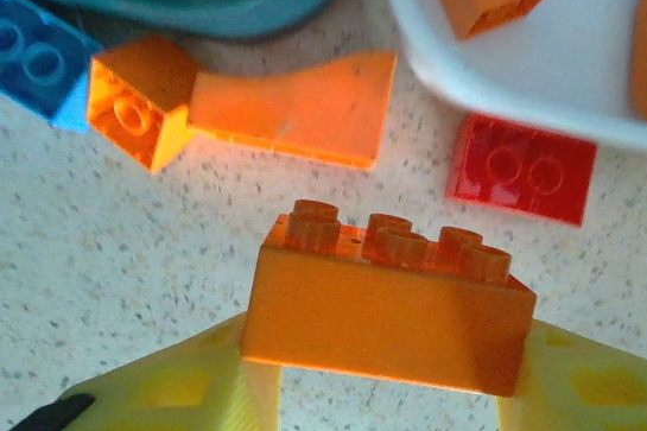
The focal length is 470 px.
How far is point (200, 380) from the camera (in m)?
0.07
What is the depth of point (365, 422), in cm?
17.9
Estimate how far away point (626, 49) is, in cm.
19.1
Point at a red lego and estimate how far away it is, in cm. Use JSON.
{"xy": [522, 169], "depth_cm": 16.7}
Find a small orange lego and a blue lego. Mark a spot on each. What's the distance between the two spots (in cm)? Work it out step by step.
Small orange lego: pixel (132, 101), depth ≈ 15.8 cm
Blue lego: pixel (36, 61), depth ≈ 15.8 cm
Gap across the image ≈ 3.6 cm
Depth gap = 15.8 - 15.8 = 0.0 cm
Straight-line distance = √(gap across the image² + depth gap²) = √(3.6² + 0.0²) = 3.6 cm
